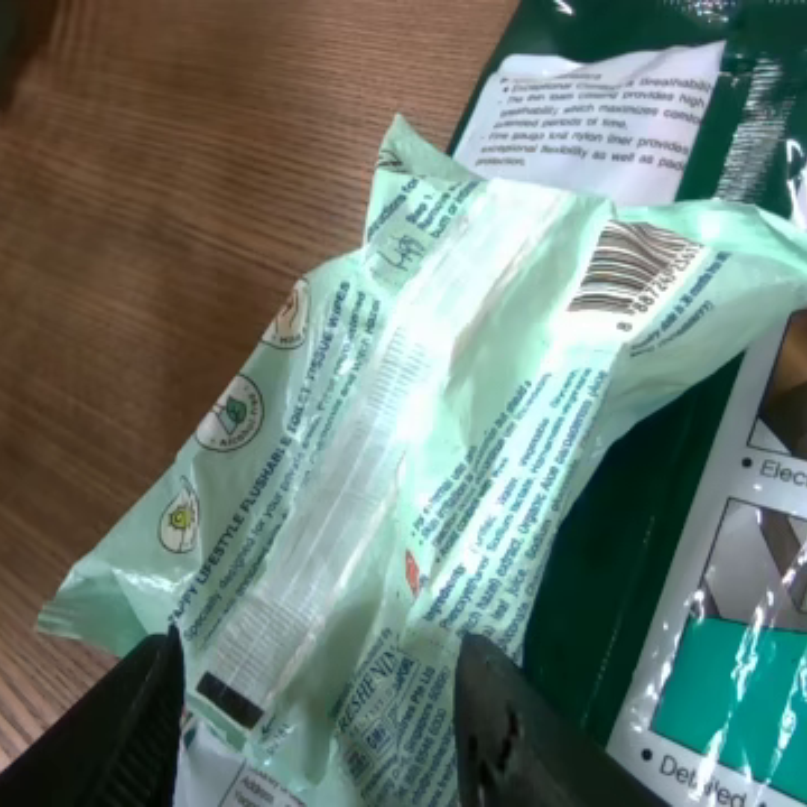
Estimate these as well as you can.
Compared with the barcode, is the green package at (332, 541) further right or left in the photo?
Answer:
Left.
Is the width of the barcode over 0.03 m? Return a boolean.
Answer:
False
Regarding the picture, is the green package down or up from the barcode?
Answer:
Down.
